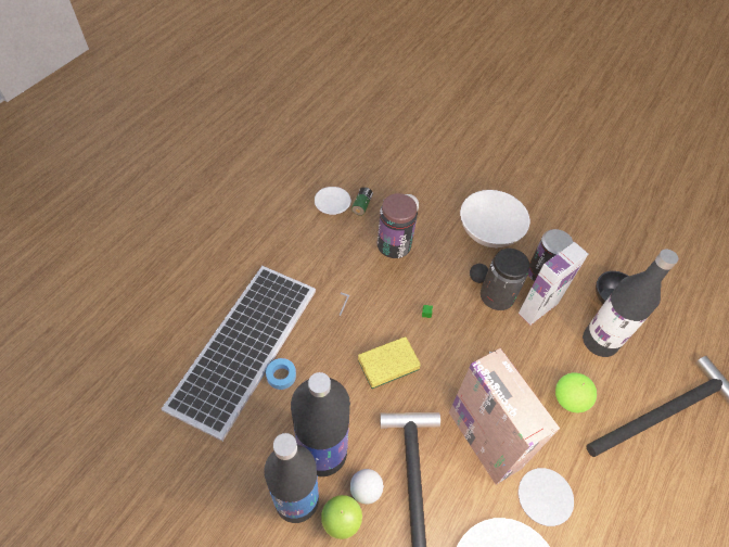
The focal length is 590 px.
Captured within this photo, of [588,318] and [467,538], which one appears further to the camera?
[588,318]

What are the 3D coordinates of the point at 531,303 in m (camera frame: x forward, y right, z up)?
(1.190, 0.337, -0.060)

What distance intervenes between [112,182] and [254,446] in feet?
2.41

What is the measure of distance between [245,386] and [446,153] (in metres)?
0.78

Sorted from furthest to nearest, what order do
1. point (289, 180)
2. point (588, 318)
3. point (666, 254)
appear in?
point (289, 180), point (588, 318), point (666, 254)

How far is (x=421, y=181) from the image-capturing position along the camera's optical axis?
4.745ft

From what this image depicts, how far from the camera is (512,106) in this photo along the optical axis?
161.5cm

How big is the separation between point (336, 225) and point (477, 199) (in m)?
0.33

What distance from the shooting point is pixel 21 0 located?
143.6cm

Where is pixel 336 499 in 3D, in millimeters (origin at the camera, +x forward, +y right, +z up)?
(972, -45, -371)

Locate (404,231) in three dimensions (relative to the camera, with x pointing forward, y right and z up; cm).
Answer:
(123.0, 8.3, 8.7)

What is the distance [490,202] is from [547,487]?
642mm

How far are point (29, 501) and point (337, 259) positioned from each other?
0.72 m

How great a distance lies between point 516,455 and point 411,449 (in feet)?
0.68

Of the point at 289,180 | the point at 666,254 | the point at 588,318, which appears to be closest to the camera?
the point at 666,254

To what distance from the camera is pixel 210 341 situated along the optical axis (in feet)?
3.83

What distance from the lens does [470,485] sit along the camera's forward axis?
1.05 metres

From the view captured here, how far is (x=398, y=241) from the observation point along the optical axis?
1.25 metres

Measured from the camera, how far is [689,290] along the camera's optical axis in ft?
4.27

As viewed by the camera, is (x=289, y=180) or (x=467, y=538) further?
(x=289, y=180)

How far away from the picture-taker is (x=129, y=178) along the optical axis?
141.0 cm

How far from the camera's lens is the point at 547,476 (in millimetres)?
1057
